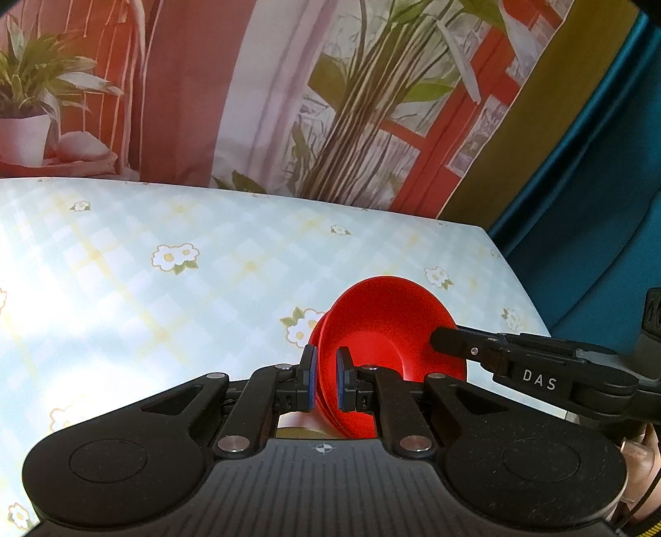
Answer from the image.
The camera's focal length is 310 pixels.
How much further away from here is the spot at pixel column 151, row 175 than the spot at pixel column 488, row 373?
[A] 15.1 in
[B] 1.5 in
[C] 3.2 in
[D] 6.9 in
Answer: C
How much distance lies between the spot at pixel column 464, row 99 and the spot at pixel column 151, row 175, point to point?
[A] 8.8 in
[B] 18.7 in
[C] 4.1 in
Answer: B
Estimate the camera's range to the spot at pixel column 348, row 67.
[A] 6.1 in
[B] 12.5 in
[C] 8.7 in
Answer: B
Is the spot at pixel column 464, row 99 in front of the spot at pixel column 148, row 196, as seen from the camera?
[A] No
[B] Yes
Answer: A
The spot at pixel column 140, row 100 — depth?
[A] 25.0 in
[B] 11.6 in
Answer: B
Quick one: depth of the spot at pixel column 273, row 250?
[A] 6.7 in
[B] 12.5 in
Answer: B
